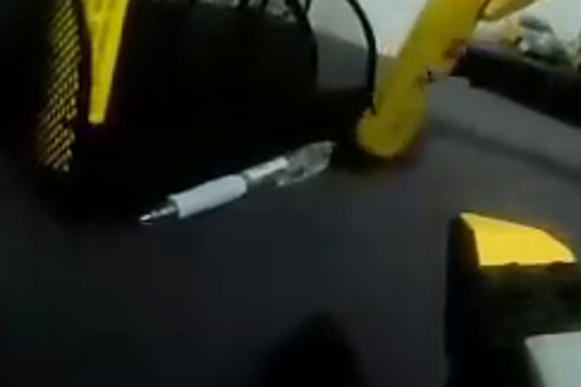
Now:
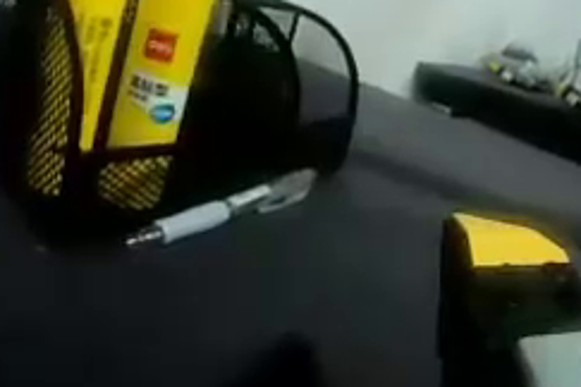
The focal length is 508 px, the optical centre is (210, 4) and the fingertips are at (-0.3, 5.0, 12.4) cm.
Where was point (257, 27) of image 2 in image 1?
out of view
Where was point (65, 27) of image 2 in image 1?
out of view
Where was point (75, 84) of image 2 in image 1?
[83, 56]
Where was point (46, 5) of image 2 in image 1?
out of view
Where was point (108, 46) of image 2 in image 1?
[117, 16]
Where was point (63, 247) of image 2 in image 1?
[74, 223]
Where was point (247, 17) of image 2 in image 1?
out of view
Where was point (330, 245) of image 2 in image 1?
[347, 219]
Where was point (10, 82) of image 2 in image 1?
[19, 59]
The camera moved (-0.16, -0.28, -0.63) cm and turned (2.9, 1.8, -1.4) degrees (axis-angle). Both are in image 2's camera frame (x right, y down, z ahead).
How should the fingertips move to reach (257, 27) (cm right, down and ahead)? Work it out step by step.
Same point in image 1: out of view, so can't triangulate
Estimated depth: about 32.3 cm
Right of the camera = (x - centre x) * depth / focal length = (257 - 210) * 32.3 / 508 = 3.0 cm
Down from the camera = (y - centre y) * depth / focal length = (27 - 4) * 32.3 / 508 = 1.5 cm
From the fingertips = (right, down, depth) - fingertips = (3.0, 1.5, 32.3) - (-0.3, 5.0, 12.4) = (3.3, -3.5, 19.9) cm
Between the fingers? no
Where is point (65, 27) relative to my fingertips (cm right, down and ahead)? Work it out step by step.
Same point in image 1: out of view, so can't triangulate
Estimated depth: about 17.5 cm
Right of the camera = (x - centre x) * depth / focal length = (65 - 210) * 17.5 / 508 = -5.0 cm
Down from the camera = (y - centre y) * depth / focal length = (27 - 4) * 17.5 / 508 = 0.8 cm
From the fingertips = (right, down, depth) - fingertips = (-5.0, 0.8, 17.5) - (-0.3, 5.0, 12.4) = (-4.7, -4.2, 5.1) cm
Between the fingers? no
